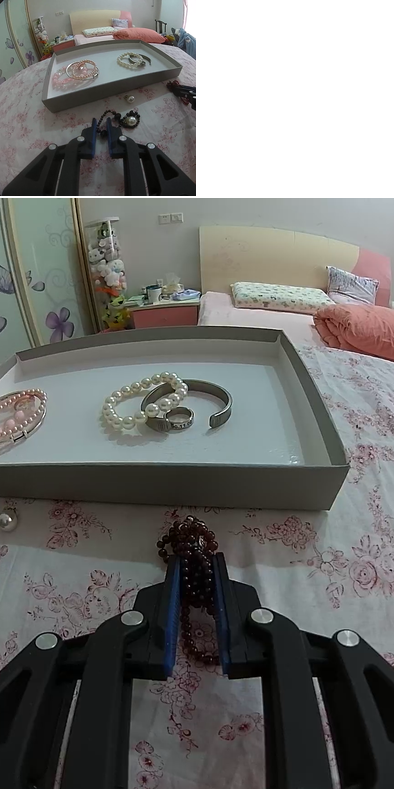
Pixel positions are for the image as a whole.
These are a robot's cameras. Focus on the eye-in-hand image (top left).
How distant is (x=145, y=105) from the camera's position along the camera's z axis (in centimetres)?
13.8

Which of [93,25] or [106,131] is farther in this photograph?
[93,25]

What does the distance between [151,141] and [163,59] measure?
0.829 feet

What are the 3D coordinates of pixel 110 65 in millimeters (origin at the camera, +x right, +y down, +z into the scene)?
(29, -78, 216)

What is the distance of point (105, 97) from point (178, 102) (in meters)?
0.149

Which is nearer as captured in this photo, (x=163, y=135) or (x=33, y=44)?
(x=163, y=135)

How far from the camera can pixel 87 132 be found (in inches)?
3.43

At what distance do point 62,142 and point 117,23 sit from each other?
2.302 meters

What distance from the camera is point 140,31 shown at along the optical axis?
0.923 metres

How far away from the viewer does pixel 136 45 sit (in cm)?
29.1

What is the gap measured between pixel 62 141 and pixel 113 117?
3.26 inches

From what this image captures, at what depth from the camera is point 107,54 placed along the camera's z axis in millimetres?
261

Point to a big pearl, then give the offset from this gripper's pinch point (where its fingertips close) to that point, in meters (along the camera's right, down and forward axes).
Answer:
(129,120), offset (0.038, -0.005, -0.013)

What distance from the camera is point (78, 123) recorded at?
0.130 metres

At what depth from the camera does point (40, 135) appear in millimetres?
119

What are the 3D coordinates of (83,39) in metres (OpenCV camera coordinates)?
(-0.257, -1.016, 1.366)

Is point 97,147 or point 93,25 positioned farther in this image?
point 93,25

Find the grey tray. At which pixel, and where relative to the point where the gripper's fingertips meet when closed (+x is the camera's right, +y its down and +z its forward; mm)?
[111,89], offset (17, -48, 12)

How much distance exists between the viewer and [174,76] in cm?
17.3
